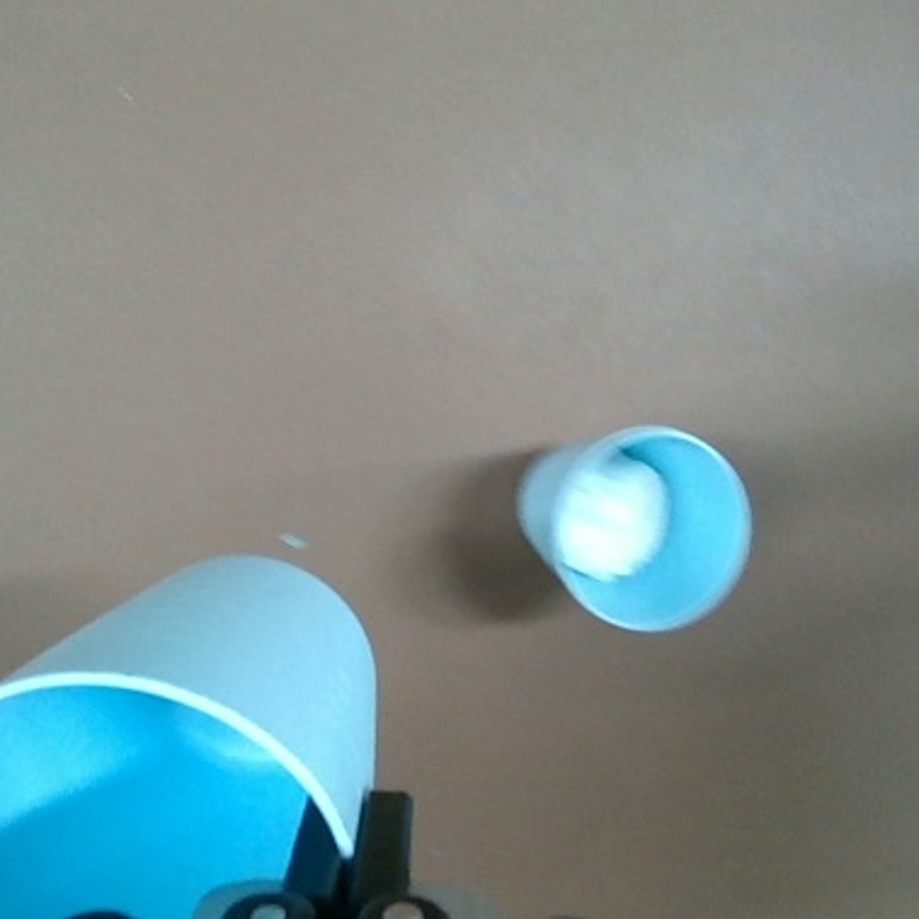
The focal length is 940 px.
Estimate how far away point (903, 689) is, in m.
0.48
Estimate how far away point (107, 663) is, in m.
0.14
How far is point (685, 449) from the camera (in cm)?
36.1
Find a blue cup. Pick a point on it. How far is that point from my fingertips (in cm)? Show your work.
Where the fingertips would meet: pixel (358, 879), depth ≈ 16.4 cm
Blue cup: pixel (692, 568), depth ≈ 38.5 cm
Forward = object depth - fingertip depth = 38.5 - 16.4 = 22.1 cm
Right of the fingertips ≈ 12.3 cm
Down from the fingertips ≈ -4.4 cm
Total distance = √(forward² + right² + down²) = √(22.1² + 12.3² + (-4.4)²) = 25.7 cm
